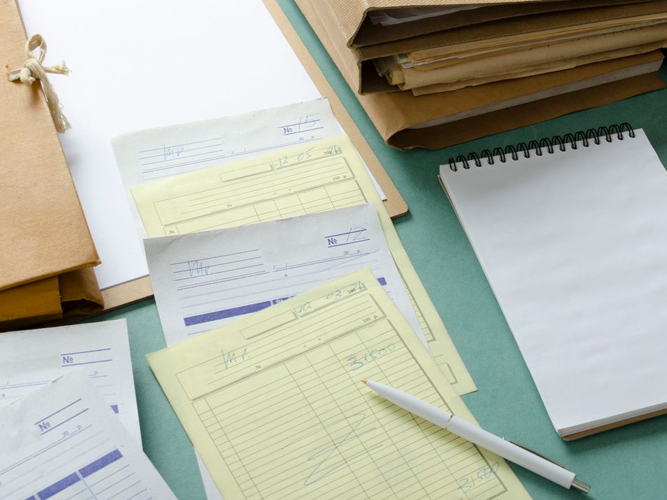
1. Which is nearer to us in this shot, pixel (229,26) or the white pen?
white pen
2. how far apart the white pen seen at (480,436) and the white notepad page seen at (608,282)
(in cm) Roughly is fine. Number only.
14
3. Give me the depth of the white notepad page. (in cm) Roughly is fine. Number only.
79
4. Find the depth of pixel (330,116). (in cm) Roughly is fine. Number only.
86
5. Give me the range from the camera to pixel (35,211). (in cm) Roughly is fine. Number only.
75
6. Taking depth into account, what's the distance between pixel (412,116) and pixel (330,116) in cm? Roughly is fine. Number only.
6
